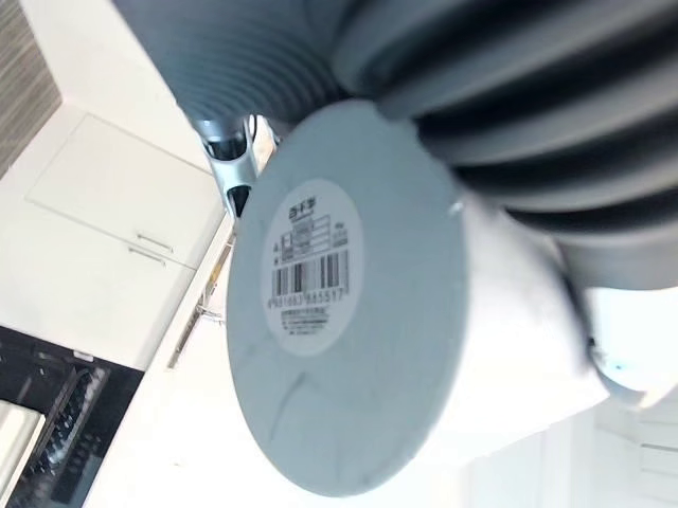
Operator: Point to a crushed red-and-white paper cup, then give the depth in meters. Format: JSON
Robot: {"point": null, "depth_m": null}
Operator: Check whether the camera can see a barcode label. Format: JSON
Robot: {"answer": true}
